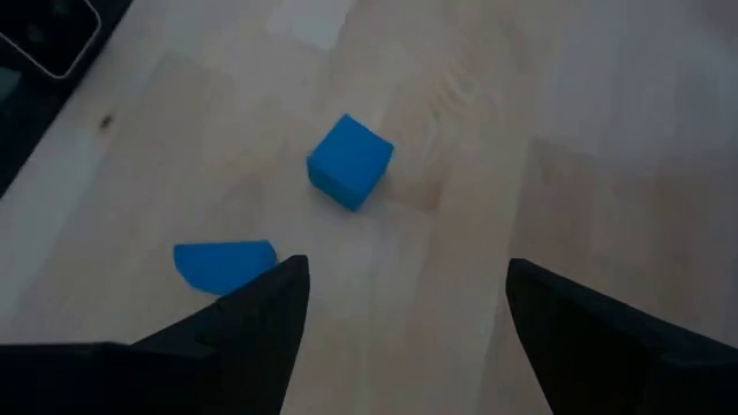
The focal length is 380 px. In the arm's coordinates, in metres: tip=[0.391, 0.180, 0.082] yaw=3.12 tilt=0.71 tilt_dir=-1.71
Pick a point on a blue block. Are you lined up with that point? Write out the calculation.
Blue block: pixel (349, 157)
Where the gripper would land if lowered straight down: (378, 300)
Offset right in the image ≈ -0.016 m
Offset up in the image ≈ 0.061 m
Image right, in the arm's axes = (cos(yaw), sin(yaw)) = (cos(3.12), sin(3.12)) = (-1.000, 0.022)
Image up, in the arm's axes = (-sin(yaw), cos(yaw)) = (-0.022, -1.000)
Move = offset right × image right + offset up × image up = -0.016 × (-1.000, 0.022) + 0.061 × (-0.022, -1.000) = (0.015, -0.061) m
Target = tip + move = (0.391, 0.180) + (0.015, -0.061) = (0.406, 0.119) m
Distance to move = √(0.015² + (-0.061)²) = 0.063 m
Lined up (within 0.02 m)? 0.063 ≥ 0.02, so no
